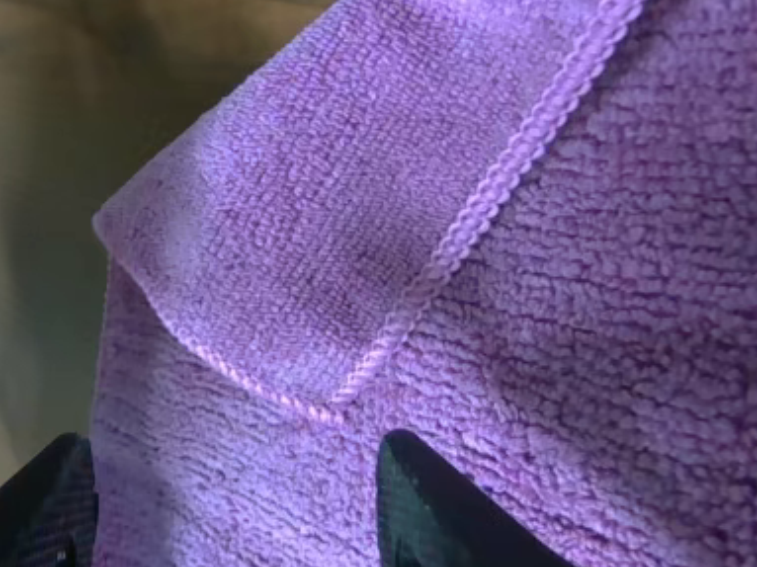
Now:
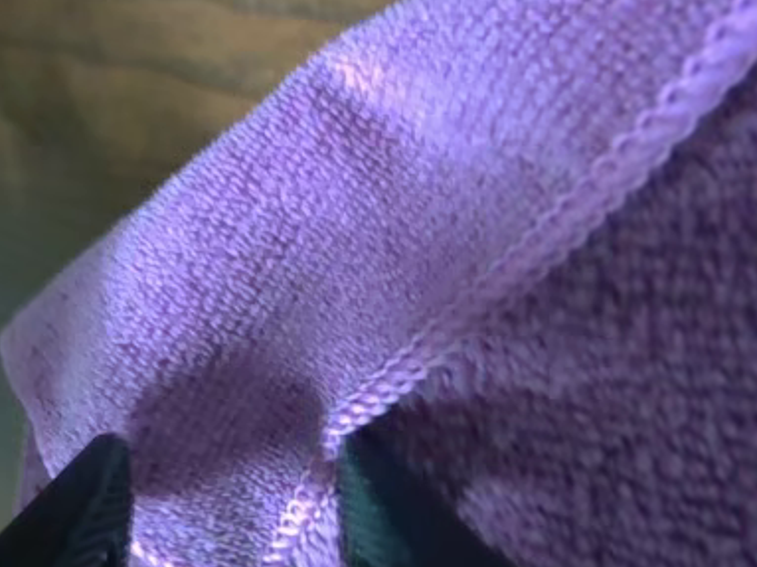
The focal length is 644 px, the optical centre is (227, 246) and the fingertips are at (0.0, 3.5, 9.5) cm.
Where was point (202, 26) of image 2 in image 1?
out of view
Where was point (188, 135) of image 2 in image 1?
[254, 39]
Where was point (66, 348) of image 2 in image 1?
[166, 223]
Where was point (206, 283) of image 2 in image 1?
[291, 157]
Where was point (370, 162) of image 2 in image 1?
[422, 48]
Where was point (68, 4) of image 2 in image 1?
out of view
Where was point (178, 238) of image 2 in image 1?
[269, 122]
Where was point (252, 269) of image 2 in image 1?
[327, 146]
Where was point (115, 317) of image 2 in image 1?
[217, 189]
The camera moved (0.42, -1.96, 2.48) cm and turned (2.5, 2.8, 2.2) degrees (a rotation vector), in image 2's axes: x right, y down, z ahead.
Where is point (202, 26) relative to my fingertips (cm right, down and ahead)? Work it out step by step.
Same point in image 1: out of view, so can't triangulate
Estimated depth ≈ 11.9 cm
Right of the camera = (x - centre x) * depth / focal length = (202 - 227) * 11.9 / 644 = -0.5 cm
Down from the camera = (y - centre y) * depth / focal length = (26 - 246) * 11.9 / 644 = -4.1 cm
From the fingertips = (right, down, depth) - fingertips = (-0.5, -4.1, 11.9) - (0.0, 3.5, 9.5) = (-0.5, -7.6, 2.4) cm
Would closing now pinch that exact spot? no
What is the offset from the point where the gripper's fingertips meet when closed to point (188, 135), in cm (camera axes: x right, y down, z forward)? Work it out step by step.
Same point in image 1: (254, 39)
Lens distortion: small
With the camera's turn undone = (254, 39) rotated by (-2.5, -2.8, -2.2) degrees = (215, 69)
Parallax in y = 69 - 135 = -66 px
Pixels from centre = 69 - 246 = -177 px
Depth = (focal length * move down - pixels from centre * move ahead) / parallax = (644 * (-1.96) - (-177) * 2.48) / (-66) = (-1262.24 - (-438.96)) / (-66) = -823.28 / (-66) = 12.5 cm
Right of the camera = (x - centre x) * depth / focal length = (188 - 227) * 12.5 / 644 = -0.8 cm
Down from the camera = (y - centre y) * depth / focal length = (135 - 246) * 12.5 / 644 = -2.2 cm
From the fingertips = (right, down, depth) - fingertips = (-0.8, -2.2, 12.5) - (0.0, 3.5, 9.5) = (-0.8, -5.7, 3.0) cm
Would closing now pinch that exact spot? no
